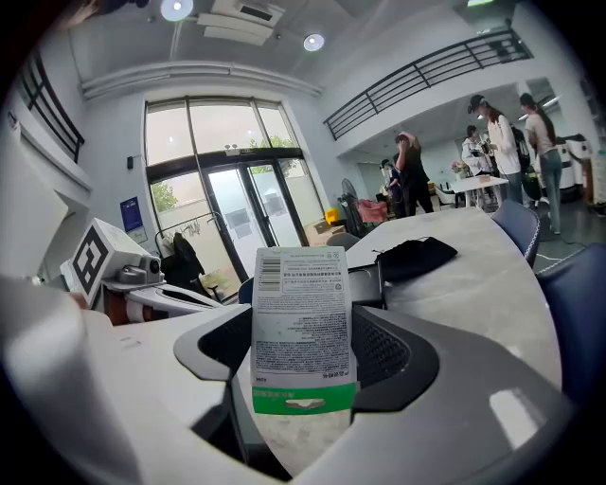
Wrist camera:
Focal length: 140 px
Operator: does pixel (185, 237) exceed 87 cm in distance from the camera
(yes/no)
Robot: Yes
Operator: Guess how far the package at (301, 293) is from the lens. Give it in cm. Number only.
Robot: 9
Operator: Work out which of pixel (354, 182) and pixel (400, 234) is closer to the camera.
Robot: pixel (400, 234)
